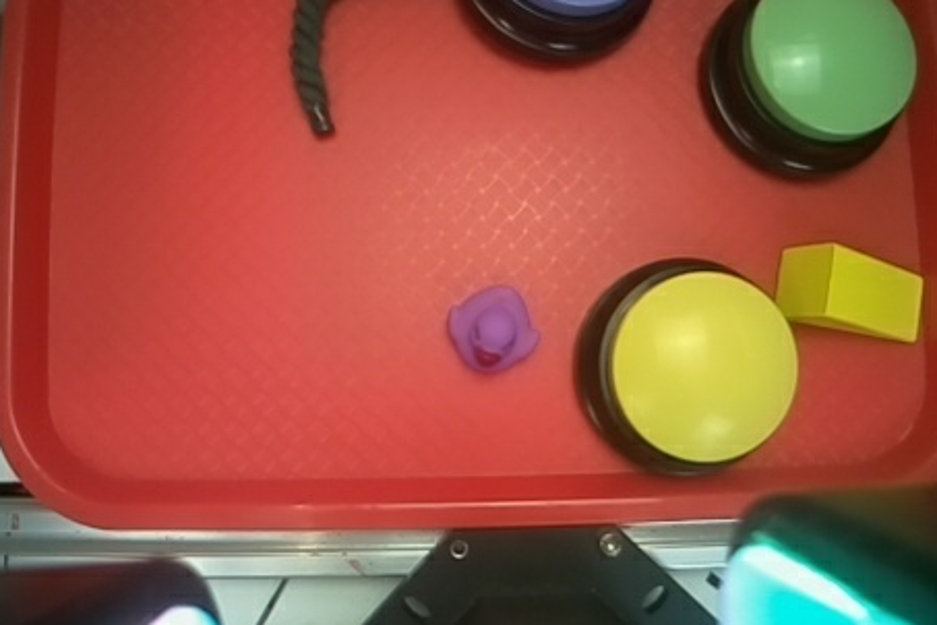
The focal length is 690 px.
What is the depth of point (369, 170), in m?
0.285
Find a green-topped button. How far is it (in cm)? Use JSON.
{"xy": [815, 63], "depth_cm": 25.9}
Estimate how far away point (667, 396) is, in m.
0.248
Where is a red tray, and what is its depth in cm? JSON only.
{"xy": [189, 305], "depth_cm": 28.0}
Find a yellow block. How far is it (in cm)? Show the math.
Pixel: (853, 290)
Opposite edges: (780, 277), (921, 303)
Span in pixels = √((921 − 780)² + (303 − 277)²) = 143 px
Real span ≈ 6.0 cm
Distance from the camera = focal length × real span / span in pixels = 690 × 6.0 / 143 = 29.0 cm
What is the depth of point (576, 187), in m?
0.287
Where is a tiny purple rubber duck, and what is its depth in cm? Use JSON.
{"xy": [493, 330], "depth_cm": 25.5}
